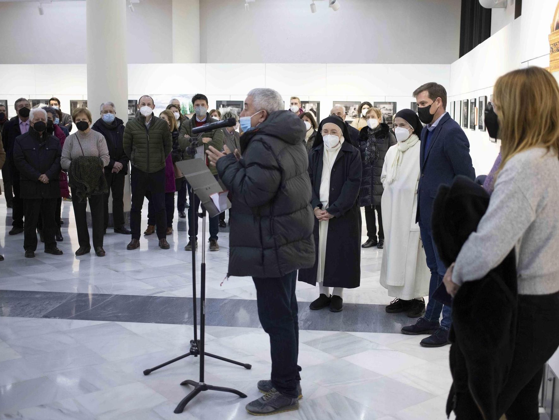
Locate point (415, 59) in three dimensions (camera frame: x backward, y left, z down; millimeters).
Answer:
(-17357, -3883, -4297)

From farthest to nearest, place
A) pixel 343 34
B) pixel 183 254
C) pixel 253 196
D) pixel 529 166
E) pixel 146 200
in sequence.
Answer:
pixel 343 34 → pixel 146 200 → pixel 183 254 → pixel 253 196 → pixel 529 166

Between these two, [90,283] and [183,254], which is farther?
[183,254]

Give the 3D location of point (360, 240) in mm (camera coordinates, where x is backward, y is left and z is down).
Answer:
(-5492, -732, 279)

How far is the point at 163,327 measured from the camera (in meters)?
5.25

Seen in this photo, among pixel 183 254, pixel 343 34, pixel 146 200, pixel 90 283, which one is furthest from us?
pixel 343 34

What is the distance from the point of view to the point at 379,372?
169 inches

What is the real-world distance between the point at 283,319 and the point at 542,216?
5.72 feet

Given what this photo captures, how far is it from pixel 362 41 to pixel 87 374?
49.0ft

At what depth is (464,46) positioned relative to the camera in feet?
52.6

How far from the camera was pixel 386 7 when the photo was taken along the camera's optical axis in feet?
56.5

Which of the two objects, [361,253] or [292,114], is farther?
[361,253]

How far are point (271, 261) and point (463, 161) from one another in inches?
76.5

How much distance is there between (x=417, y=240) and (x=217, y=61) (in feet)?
45.0

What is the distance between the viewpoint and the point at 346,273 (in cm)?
553

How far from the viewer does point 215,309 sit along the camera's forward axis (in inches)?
227

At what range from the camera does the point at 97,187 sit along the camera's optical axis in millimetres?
8023

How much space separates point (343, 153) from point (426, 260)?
1173mm

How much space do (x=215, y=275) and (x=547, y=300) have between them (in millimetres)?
5149

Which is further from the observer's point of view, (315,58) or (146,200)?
(315,58)

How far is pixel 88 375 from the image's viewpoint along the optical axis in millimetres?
4223

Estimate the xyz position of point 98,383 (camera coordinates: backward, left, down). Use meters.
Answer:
(-4.09, 1.21, 1.16)

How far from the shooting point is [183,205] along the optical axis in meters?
11.4
